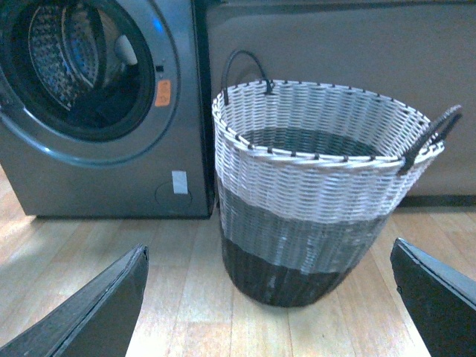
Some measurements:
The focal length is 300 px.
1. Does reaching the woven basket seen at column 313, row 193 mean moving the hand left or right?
Right.
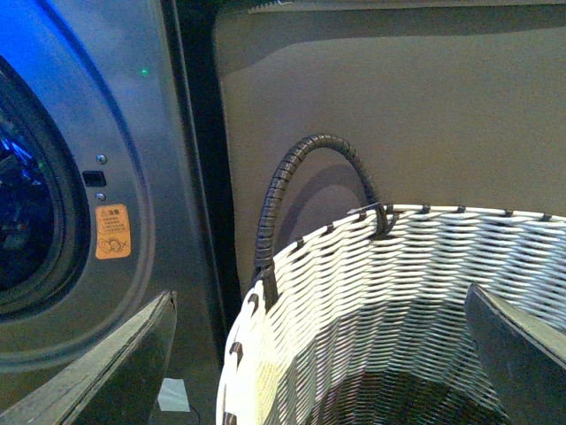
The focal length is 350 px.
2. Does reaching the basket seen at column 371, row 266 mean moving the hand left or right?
Right.
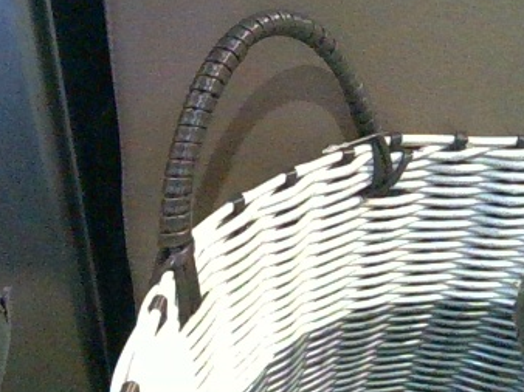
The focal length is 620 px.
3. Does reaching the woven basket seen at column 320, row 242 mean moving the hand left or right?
Right.
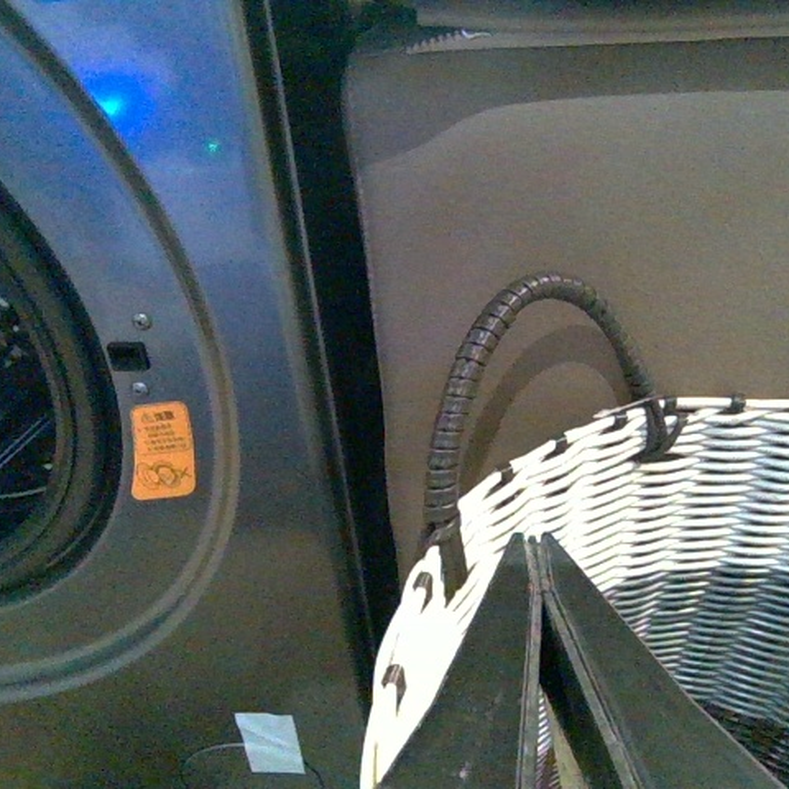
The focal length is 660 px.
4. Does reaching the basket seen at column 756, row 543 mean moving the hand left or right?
Right.
